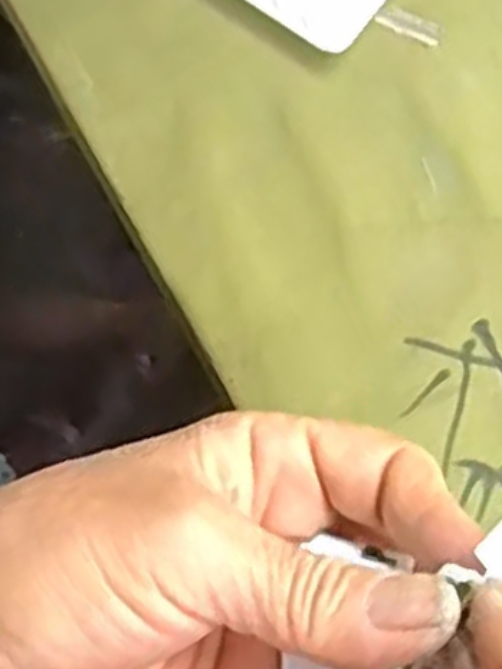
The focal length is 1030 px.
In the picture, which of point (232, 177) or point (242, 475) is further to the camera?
point (232, 177)

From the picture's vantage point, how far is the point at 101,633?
208 mm

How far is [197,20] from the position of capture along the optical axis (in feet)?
1.039

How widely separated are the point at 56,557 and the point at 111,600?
0.014 m

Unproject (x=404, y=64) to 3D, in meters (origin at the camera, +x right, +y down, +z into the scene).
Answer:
(0.048, -0.084, 0.316)

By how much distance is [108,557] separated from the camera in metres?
0.205

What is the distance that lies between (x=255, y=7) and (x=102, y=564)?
19.0cm

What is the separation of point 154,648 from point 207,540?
2.5 cm

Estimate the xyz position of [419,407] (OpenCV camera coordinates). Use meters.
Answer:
(0.047, 0.020, 0.288)

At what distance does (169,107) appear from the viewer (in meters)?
0.307

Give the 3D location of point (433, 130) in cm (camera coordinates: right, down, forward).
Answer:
(5.5, -6.2, 30.9)

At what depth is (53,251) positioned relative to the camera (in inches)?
41.09

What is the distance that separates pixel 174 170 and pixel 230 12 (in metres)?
0.058

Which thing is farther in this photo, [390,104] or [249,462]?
[390,104]

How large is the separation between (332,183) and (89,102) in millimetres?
78

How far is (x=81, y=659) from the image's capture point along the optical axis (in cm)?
21.1

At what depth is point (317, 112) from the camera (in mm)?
308

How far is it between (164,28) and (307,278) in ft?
0.304

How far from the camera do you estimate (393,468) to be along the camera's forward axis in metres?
0.238

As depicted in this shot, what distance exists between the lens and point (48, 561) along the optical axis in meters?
0.207

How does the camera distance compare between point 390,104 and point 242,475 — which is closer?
point 242,475
